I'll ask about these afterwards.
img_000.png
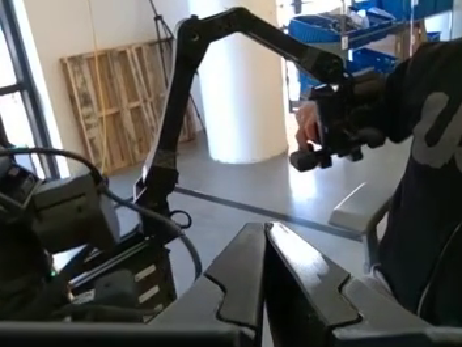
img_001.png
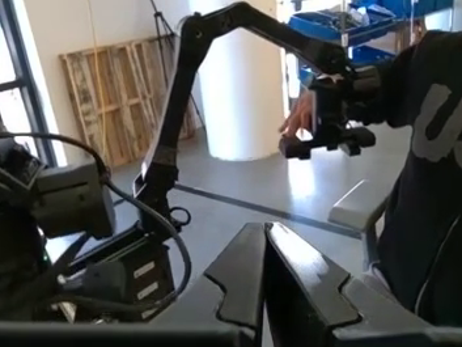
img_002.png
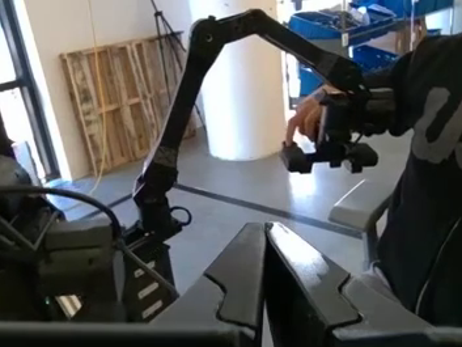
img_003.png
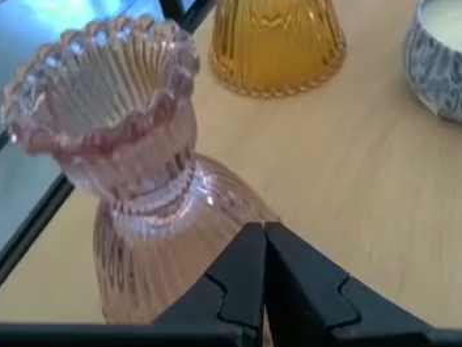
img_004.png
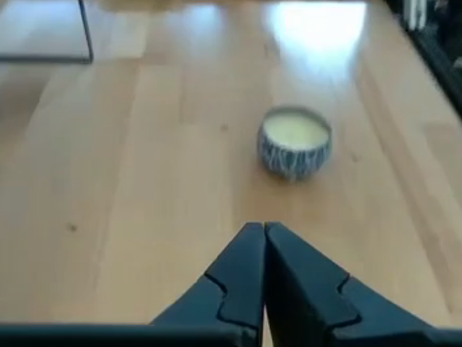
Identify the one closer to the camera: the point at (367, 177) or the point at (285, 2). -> The point at (367, 177)
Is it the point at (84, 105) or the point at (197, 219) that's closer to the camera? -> The point at (197, 219)
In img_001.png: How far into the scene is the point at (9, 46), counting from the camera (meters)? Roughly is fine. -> Roughly 3.3 m
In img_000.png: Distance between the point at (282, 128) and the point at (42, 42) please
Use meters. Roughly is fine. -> Roughly 2.0 m
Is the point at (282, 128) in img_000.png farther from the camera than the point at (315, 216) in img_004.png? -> Yes
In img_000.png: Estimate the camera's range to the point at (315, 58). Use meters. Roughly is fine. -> Roughly 0.7 m
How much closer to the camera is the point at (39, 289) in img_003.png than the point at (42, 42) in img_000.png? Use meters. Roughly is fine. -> 3.0 m
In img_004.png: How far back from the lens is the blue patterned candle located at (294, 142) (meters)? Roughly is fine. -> Roughly 0.3 m
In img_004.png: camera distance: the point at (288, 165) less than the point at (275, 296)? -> No
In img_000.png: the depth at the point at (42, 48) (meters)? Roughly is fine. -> Roughly 3.2 m
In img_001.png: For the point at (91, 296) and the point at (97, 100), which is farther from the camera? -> The point at (97, 100)
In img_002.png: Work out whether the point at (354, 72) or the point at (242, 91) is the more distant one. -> The point at (242, 91)
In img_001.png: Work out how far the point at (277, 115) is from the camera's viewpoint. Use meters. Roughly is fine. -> Roughly 3.6 m
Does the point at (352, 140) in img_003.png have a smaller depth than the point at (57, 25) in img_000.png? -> Yes
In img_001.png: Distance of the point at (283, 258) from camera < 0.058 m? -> No
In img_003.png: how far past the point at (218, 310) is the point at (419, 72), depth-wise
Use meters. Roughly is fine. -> Roughly 0.1 m
